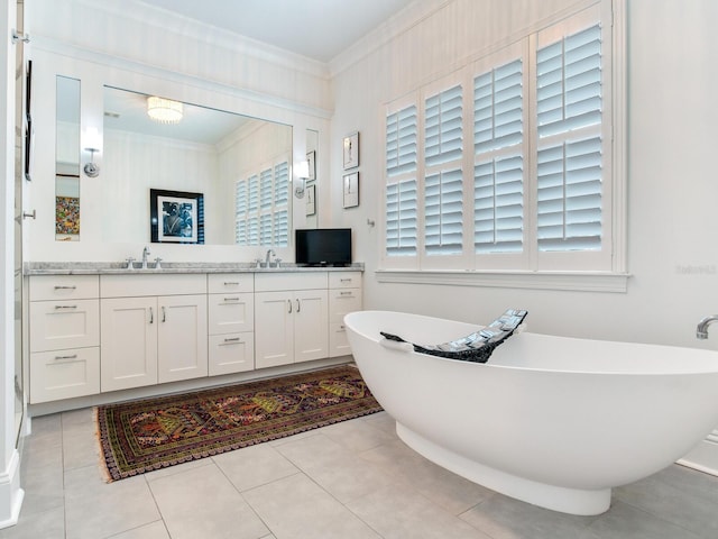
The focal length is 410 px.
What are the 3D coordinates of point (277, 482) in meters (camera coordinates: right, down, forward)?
(-0.35, 0.93, 1.80)

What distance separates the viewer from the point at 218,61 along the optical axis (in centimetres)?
376

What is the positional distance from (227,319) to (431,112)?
2257 mm

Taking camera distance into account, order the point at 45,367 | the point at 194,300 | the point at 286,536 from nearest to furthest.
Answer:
the point at 286,536
the point at 45,367
the point at 194,300

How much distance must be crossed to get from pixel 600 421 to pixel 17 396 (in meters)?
2.42

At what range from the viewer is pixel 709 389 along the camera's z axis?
121 cm

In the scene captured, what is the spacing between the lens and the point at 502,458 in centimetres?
154

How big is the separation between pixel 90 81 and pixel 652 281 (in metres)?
3.92

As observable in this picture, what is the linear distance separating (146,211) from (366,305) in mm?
2059

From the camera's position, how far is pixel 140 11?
3.31 m

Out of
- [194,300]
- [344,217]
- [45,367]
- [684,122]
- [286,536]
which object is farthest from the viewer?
[344,217]

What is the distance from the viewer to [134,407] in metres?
2.76

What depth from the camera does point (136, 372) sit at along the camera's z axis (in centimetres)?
284

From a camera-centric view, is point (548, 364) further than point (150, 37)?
No

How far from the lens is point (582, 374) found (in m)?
1.27

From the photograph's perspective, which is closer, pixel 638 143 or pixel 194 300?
pixel 638 143

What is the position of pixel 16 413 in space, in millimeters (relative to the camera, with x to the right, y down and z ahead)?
(-1547, 651, 1872)

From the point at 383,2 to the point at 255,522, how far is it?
11.9 ft

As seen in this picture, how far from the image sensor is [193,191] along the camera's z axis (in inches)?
141

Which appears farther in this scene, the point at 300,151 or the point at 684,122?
the point at 300,151

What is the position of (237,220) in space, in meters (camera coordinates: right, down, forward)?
(-1.11, -0.45, 3.79)

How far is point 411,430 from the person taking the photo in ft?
6.88

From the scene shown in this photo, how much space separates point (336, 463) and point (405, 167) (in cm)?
236
